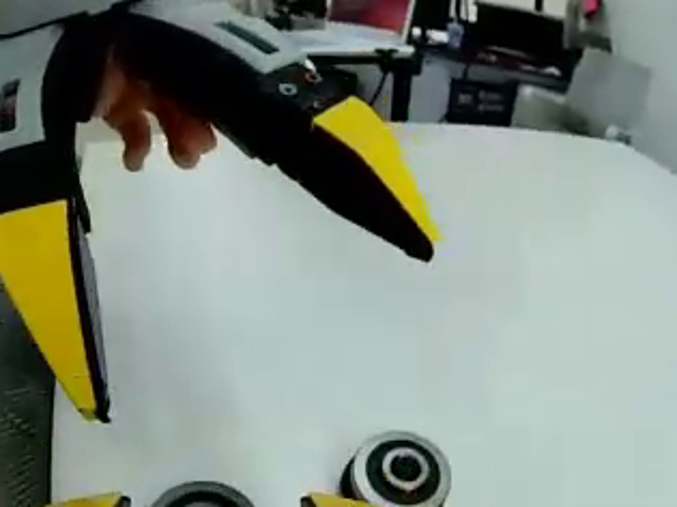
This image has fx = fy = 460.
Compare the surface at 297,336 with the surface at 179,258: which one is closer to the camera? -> The surface at 297,336 is closer to the camera.
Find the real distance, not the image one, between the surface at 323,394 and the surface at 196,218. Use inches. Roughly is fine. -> I get 8 inches.
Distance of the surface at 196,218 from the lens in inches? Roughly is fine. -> It's roughly 14 inches from the lens.
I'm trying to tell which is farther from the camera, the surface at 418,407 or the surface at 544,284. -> The surface at 544,284 is further.
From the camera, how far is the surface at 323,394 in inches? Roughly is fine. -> 9 inches, roughly.
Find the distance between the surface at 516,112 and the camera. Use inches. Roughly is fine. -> I'd say 85 inches.
